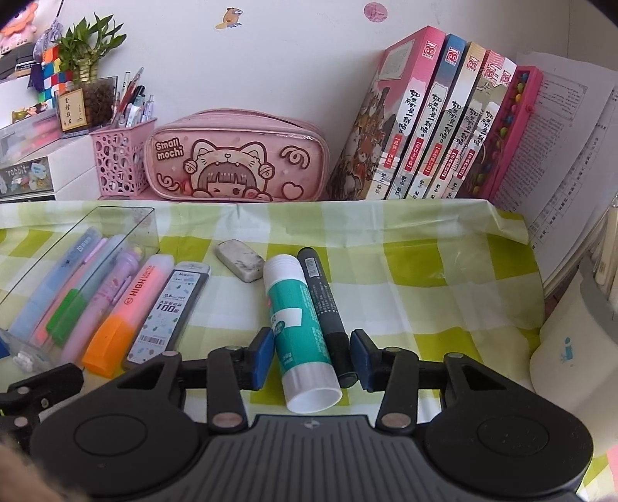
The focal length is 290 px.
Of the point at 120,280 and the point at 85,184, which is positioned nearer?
the point at 120,280

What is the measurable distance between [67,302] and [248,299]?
14.1 centimetres

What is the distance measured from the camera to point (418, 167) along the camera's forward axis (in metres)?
0.233

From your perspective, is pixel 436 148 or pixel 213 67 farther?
pixel 213 67

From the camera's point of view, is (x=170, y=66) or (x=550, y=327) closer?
(x=550, y=327)

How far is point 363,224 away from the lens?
0.864ft

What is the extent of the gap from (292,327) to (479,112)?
0.767 ft

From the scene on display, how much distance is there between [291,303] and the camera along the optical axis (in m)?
0.171

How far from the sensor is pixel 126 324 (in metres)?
0.159

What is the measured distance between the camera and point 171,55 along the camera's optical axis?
282 millimetres

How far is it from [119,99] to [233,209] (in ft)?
0.810

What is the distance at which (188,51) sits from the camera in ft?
0.928

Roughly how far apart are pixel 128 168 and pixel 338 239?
0.962ft

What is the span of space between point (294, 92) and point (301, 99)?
1.4 centimetres

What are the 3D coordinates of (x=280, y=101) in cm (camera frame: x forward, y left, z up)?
(34.1, 4.1, 22.6)

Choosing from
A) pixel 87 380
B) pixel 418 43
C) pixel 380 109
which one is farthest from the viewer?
pixel 380 109

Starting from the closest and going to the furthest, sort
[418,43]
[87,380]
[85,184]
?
[87,380], [418,43], [85,184]

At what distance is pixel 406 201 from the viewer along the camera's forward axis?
0.809ft

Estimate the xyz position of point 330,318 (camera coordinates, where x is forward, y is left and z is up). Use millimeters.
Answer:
(173, -12, -30)

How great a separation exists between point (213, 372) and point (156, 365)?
18 millimetres

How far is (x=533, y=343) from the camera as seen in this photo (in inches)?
7.46

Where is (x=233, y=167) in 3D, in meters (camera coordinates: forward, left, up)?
(0.304, 0.088, 0.115)

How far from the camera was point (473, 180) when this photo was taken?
0.294 m
